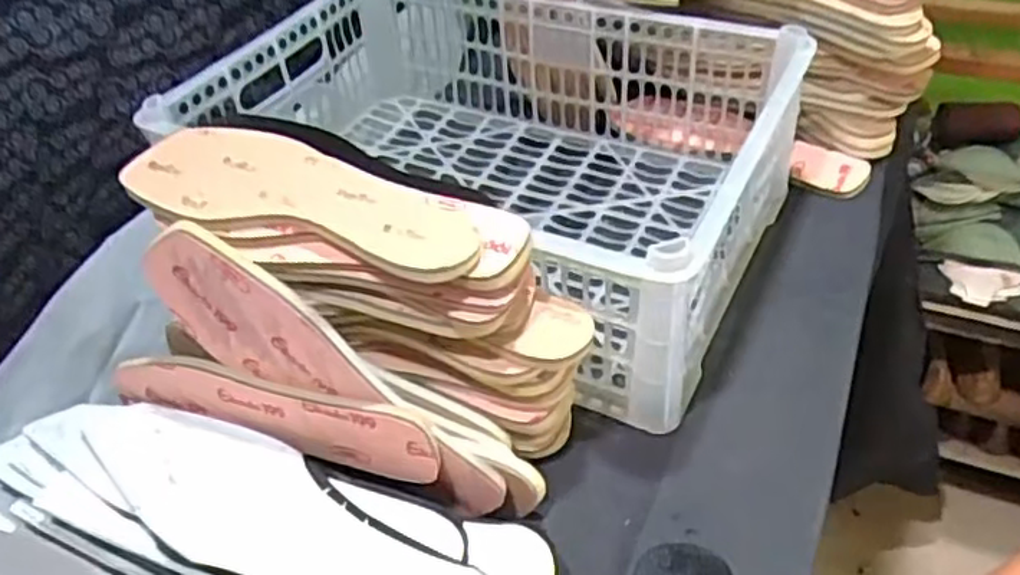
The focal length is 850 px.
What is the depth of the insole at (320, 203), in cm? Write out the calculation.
Edges: (131, 160), (479, 246)
Actual size ≈ 21.3 cm
Size in the image = √((479 − 131)² + (246 − 160)²) = 358 px
Distance from the camera = focal length × actual size / size in the image = 850 × 21.3 / 358 = 50.6 cm
